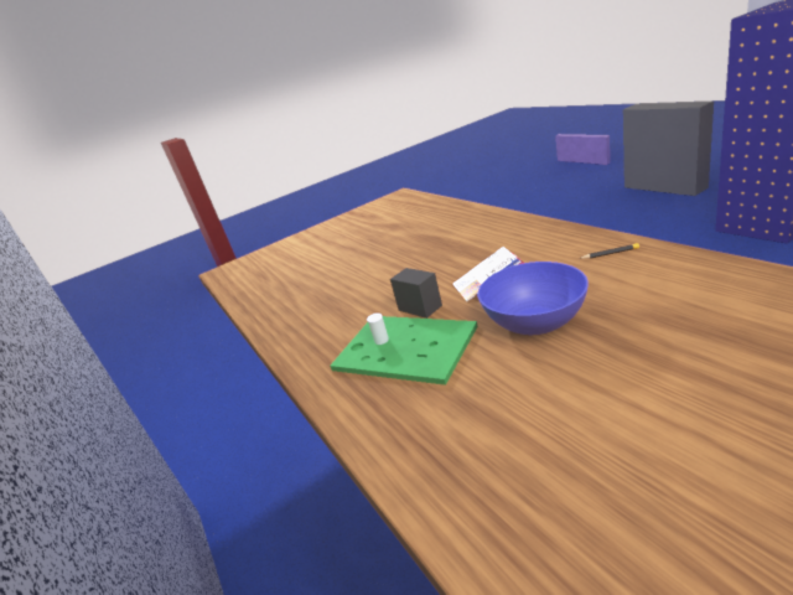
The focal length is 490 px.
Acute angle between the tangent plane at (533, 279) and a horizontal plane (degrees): 64°
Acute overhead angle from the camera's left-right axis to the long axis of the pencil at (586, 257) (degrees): 0°
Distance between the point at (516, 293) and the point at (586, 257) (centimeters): 18.9 cm
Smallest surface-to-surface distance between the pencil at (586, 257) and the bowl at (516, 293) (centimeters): 14.0 cm
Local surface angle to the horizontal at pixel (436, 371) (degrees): 1°
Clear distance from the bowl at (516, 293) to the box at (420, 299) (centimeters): 9.7 cm
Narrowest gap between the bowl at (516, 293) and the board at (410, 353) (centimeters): 2.9 cm
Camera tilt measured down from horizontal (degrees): 28°
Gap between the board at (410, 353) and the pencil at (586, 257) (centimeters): 26.4 cm
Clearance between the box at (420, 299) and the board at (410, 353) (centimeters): 1.5 cm
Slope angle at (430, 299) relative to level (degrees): 90°
